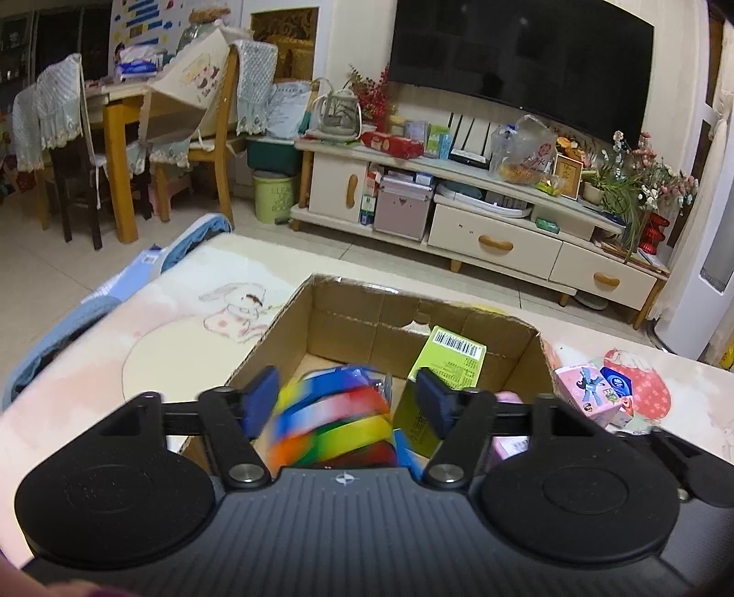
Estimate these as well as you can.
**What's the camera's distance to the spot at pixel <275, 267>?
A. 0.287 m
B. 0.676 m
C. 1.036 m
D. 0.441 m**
D

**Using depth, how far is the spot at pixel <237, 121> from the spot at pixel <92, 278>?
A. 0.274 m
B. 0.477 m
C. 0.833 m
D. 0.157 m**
C

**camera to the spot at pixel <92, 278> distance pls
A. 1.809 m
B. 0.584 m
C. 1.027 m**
C

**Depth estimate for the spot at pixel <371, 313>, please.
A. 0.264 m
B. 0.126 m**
A

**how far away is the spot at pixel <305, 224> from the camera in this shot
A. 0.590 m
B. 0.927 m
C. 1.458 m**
C

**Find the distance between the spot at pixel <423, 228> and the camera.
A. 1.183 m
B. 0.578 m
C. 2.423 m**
A

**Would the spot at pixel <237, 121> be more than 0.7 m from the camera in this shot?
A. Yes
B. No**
A

